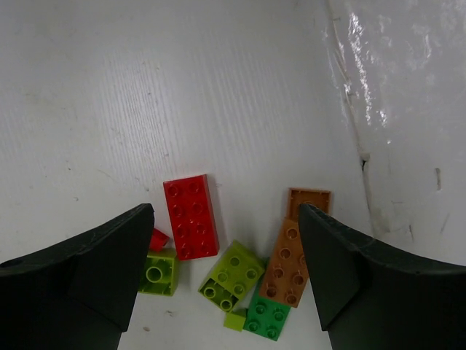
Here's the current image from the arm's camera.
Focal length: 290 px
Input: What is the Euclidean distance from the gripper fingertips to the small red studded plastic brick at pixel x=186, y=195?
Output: 74 mm
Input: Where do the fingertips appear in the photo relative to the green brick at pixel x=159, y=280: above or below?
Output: Above
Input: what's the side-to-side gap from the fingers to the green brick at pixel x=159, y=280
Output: Left by 54 mm
